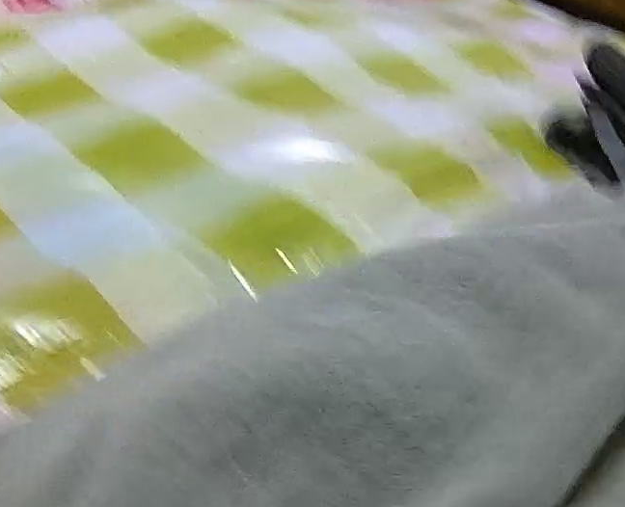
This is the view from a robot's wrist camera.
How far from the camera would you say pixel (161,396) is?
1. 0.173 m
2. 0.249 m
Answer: 1
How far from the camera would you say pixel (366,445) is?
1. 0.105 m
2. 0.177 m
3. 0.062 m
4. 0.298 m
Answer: 2
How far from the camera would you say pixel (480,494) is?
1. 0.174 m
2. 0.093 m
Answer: 1
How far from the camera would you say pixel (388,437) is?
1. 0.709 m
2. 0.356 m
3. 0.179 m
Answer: 3
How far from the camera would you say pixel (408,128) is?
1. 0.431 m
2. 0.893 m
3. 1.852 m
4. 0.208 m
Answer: 1
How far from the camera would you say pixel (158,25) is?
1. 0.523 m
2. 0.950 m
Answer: 1
